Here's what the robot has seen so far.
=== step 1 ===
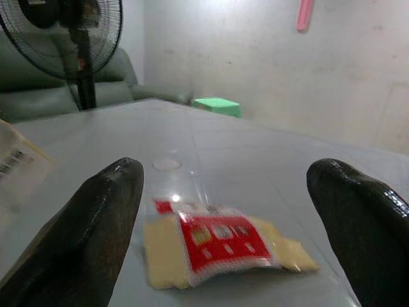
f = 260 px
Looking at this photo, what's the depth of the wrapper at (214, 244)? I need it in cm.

Around 23.5 cm.

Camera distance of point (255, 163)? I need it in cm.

Around 47.8 cm.

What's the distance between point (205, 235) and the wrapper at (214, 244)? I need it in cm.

Around 1.4 cm.

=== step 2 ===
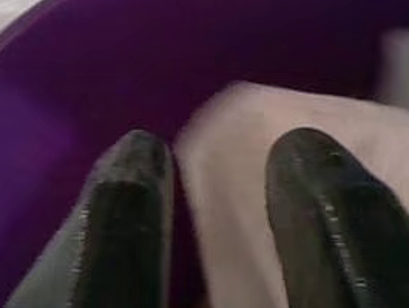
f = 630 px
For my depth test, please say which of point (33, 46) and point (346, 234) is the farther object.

Point (33, 46).

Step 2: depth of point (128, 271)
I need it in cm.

Around 6.7 cm.

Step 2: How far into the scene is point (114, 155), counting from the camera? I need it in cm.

Around 9.0 cm.

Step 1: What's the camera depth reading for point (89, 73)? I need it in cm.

Around 85.2 cm.

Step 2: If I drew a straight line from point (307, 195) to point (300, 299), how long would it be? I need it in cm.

Around 1.4 cm.

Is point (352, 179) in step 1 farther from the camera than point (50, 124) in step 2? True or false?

False.

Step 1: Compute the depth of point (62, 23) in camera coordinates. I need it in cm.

Around 76.1 cm.

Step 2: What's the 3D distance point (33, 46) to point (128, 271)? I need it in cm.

Around 21.0 cm.

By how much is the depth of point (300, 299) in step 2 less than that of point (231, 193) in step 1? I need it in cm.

28.7 cm.

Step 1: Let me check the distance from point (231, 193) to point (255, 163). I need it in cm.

Around 12.7 cm.

